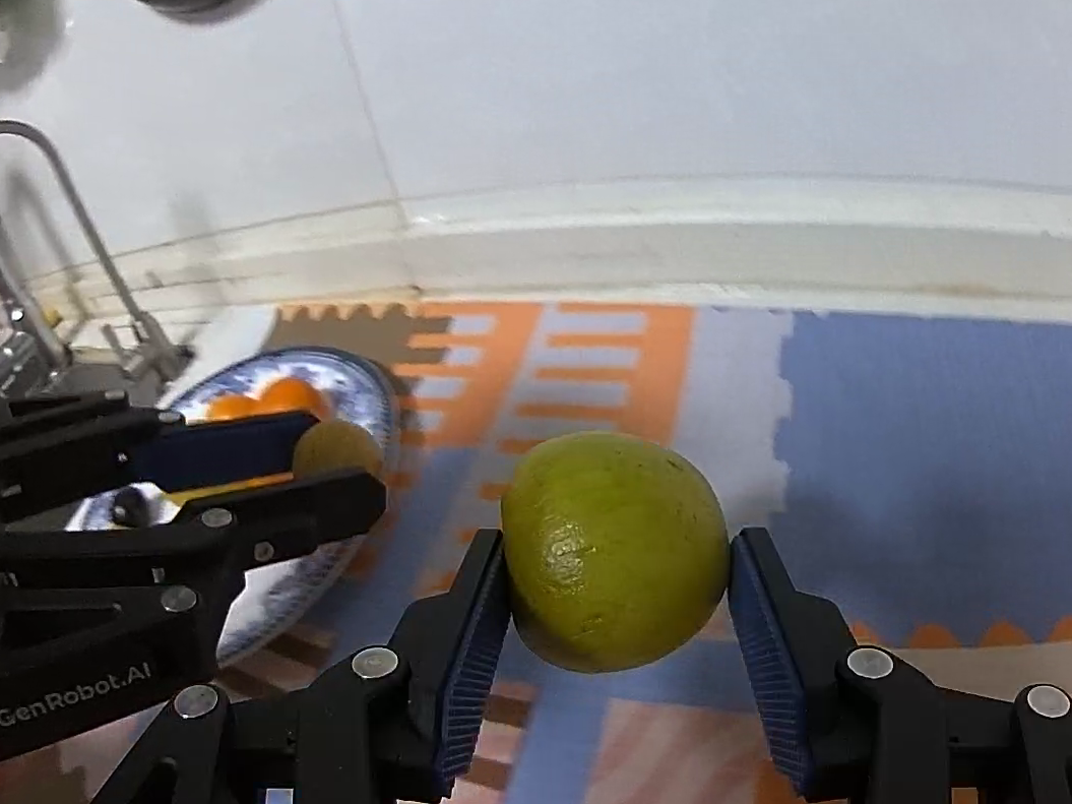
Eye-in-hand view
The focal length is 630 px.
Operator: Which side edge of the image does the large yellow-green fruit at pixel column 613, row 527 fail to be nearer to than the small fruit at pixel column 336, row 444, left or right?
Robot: Left
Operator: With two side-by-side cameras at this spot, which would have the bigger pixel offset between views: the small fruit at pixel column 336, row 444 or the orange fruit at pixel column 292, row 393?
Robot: The small fruit
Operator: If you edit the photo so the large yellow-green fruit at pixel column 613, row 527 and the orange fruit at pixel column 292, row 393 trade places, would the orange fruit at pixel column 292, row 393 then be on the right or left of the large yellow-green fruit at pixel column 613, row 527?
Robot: Right
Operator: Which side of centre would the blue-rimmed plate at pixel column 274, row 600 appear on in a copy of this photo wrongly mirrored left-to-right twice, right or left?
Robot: Left
